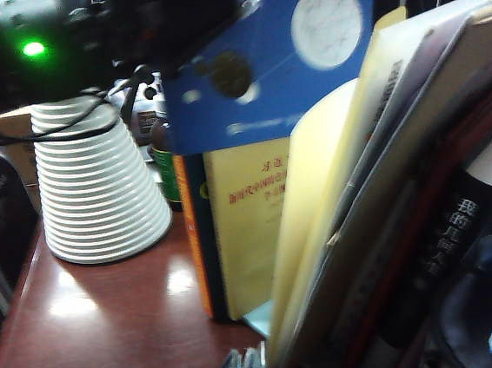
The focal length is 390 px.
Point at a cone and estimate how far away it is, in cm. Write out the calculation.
Position in the image: (97, 187)
Edges: (43, 219), (146, 164)
Apparent size = √((146 − 43)² + (219 − 164)²) = 117 px
Real size ≈ 15.0 cm
Distance from the camera = focal length × real size / apparent size = 390 × 15.0 / 117 = 50.0 cm
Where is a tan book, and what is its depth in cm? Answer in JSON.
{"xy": [249, 226], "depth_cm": 38.6}
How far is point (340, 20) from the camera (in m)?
0.30
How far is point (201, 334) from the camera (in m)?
0.43
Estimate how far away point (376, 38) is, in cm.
15.5
